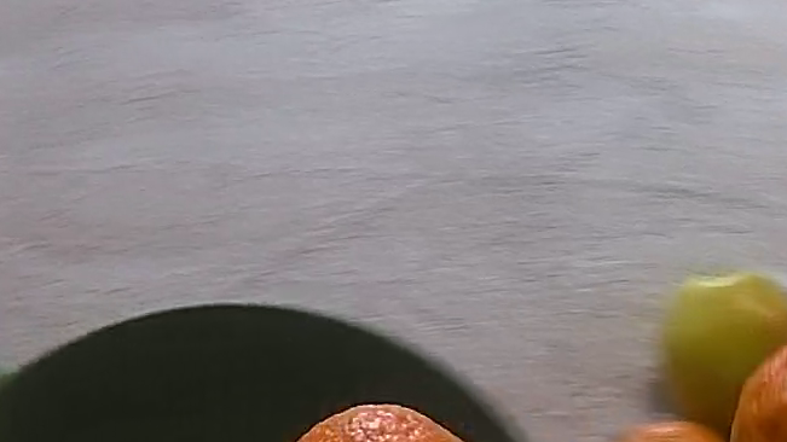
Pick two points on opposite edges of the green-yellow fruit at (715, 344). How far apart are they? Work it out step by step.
Physical size ≈ 6.5 cm
Edges: (668, 407), (767, 276)
Size in pixels = sqrt((767 - 668)^2 + (407 - 276)^2) = 164 px
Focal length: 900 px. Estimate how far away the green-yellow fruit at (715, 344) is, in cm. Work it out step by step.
Distance = focal length * physical size / size in pixels = 900 * 6.5 / 164 = 35.7 cm
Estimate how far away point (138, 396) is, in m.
0.30
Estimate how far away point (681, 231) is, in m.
0.43
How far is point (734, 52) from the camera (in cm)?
55.0
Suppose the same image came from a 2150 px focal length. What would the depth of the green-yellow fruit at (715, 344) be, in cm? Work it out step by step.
Distance = focal length * physical size / size in pixels = 2150 * 6.5 / 164 = 85.2 cm
